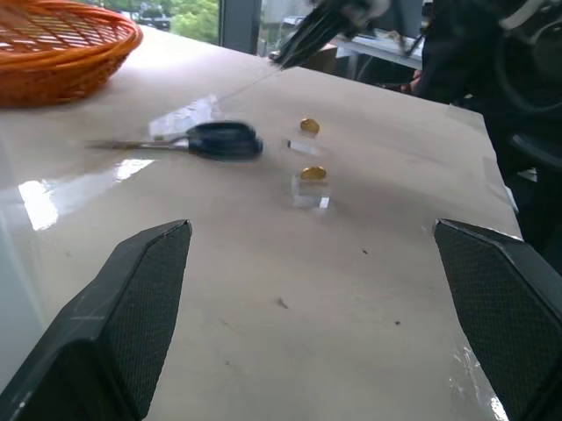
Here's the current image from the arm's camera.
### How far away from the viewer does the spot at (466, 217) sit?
32.8 centimeters

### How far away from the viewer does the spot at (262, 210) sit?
28.8 centimeters

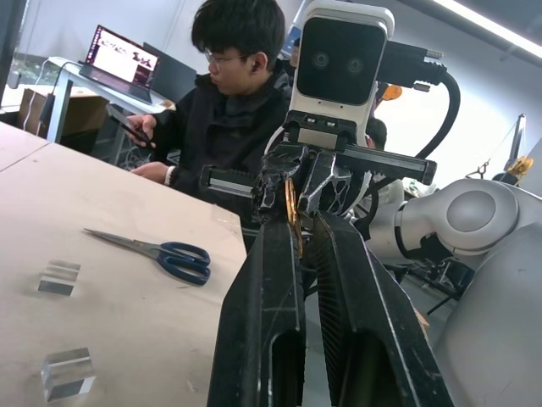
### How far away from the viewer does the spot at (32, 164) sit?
50.9 centimeters

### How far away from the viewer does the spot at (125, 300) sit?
35.8 centimeters

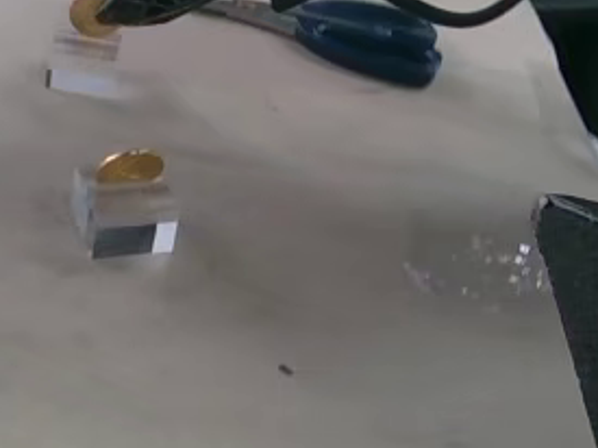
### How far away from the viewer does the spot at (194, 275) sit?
28.1 centimeters

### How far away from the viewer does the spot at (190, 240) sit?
29.5 centimeters

